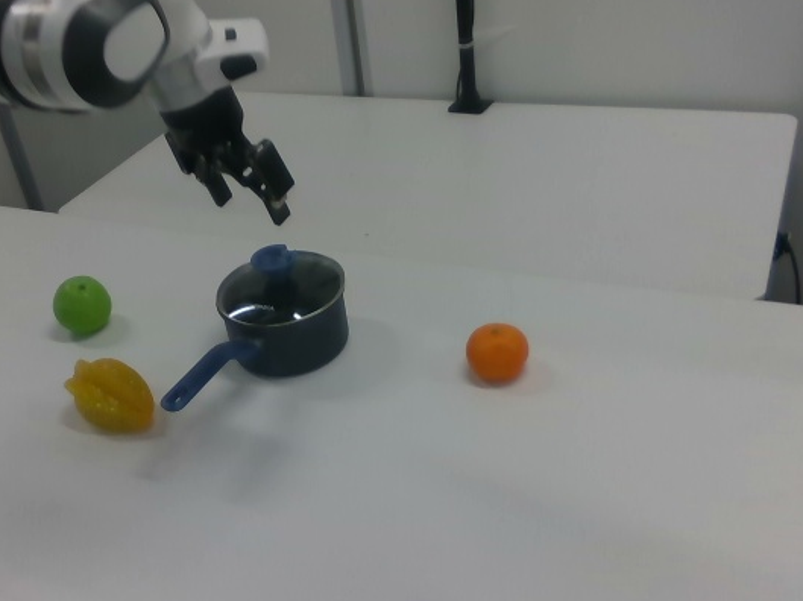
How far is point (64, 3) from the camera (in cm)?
74.4
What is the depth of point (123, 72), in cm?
75.9
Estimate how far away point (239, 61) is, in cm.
85.3
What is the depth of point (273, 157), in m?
0.918
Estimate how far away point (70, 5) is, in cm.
74.1
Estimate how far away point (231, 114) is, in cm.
90.5
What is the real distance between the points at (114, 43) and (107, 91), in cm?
4.0
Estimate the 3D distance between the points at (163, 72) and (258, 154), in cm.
12.3
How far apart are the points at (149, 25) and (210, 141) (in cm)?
15.6
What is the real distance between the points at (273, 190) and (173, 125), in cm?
11.7
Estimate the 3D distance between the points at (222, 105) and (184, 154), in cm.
12.1
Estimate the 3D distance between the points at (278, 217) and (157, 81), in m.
0.202
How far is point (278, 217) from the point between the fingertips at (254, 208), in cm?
5.0
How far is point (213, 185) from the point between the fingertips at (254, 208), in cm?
5.3
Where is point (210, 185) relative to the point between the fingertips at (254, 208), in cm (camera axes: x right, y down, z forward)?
-4.9, -2.5, 0.1
